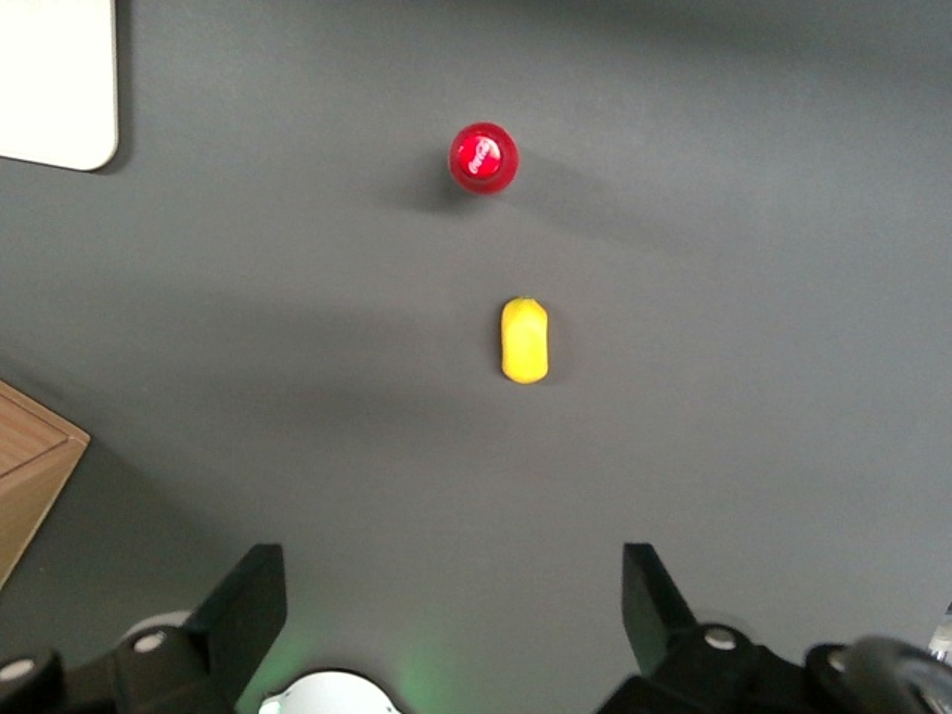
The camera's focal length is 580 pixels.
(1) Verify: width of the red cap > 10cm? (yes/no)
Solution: No.
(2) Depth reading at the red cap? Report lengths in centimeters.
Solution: The red cap sits about 34.8cm away.
